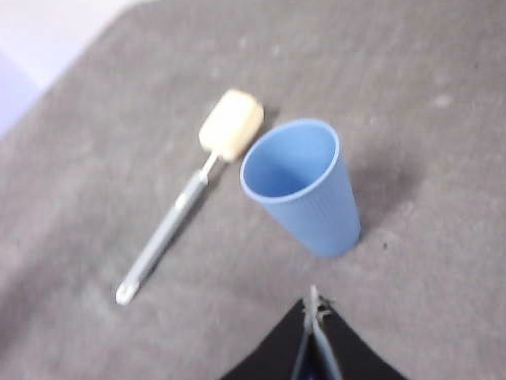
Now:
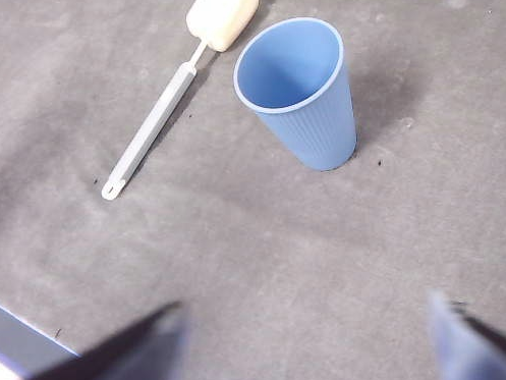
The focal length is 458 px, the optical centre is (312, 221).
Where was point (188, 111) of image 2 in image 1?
[201, 215]
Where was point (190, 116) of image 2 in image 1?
[202, 219]
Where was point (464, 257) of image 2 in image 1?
[481, 332]
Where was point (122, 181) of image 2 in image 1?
[136, 284]
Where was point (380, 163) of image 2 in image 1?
[385, 246]
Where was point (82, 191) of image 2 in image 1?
[98, 296]
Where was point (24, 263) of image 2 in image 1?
[35, 373]
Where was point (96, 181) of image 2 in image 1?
[111, 286]
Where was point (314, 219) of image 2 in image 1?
hidden
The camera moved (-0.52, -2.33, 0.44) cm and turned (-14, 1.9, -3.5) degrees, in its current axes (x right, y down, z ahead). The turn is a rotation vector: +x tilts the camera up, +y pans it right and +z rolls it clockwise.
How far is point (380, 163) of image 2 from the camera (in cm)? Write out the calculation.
Same point in image 1: (385, 246)
Lens distortion: small
Without the rotation = (385, 246) rotated by (14, -1.9, 3.5) degrees = (372, 137)
Parallax in y = 137 − 163 = -26 px
Pixels from centre = 137 − 221 = -84 px
Depth = (focal length × move down − pixels from centre × move ahead) / parallax = (458 × (-2.33) − (-84) × 0.44) / (-26) = (-1067.14 − (-36.96)) / (-26) = -1030.18 / (-26) = 39.6 cm
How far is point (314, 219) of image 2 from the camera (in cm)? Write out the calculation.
Same point in image 1: hidden, so can't triangulate
Depth by eye ≈ 39.3 cm
